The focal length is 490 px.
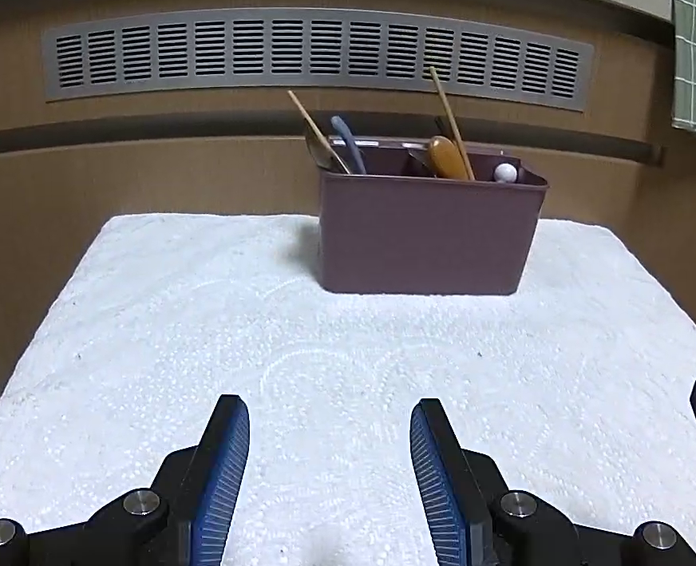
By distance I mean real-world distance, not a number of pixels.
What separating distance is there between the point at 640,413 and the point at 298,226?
368mm

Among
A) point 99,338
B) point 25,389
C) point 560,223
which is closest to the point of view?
point 25,389

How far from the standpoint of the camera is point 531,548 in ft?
0.223

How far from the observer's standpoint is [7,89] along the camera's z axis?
0.410 meters

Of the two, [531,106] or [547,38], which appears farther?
[531,106]

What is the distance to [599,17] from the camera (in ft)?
1.446

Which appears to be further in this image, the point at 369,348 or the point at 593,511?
the point at 369,348

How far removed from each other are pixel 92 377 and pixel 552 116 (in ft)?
1.704

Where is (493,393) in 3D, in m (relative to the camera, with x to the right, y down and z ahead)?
(0.100, 0.075, 0.321)

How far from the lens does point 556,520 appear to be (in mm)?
74

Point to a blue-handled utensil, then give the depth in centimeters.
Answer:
[351, 144], 39.0 centimeters

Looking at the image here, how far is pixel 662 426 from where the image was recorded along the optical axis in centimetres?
29.2

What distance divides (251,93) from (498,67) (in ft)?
0.848

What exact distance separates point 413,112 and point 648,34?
1.048 ft

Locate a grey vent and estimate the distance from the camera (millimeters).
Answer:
(318, 57), 446 millimeters

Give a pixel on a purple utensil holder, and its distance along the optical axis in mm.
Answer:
(429, 236), 387 mm

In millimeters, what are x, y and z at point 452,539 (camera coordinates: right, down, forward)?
(20, 47, 80)

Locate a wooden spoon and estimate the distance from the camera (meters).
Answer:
(449,156), 0.386 meters

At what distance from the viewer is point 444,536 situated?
0.084 metres

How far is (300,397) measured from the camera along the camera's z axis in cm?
30.8

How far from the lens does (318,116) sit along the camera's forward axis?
47.9 cm

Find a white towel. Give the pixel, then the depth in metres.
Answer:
(326, 380), 0.323 metres
